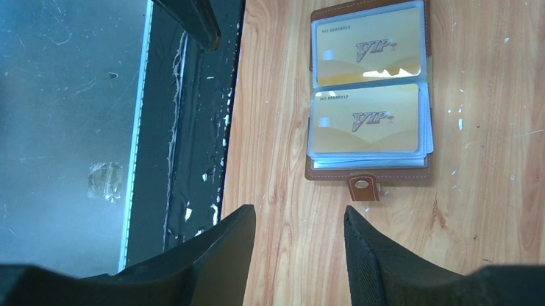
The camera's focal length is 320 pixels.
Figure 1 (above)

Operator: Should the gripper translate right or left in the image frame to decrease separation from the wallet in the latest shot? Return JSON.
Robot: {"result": "right"}
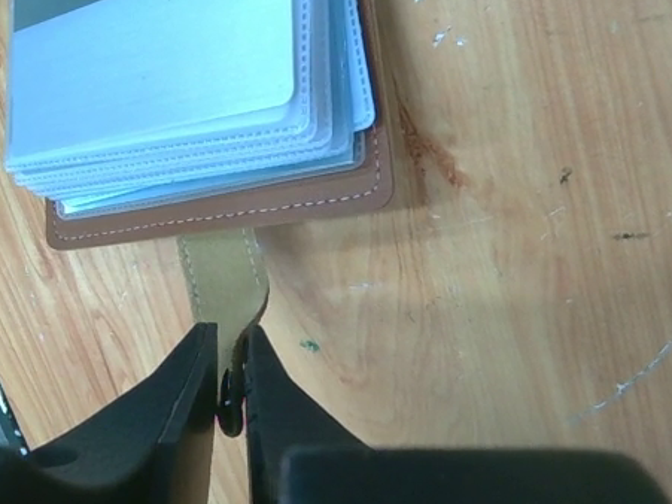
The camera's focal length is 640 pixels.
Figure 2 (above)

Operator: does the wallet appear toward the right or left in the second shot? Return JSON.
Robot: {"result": "left"}
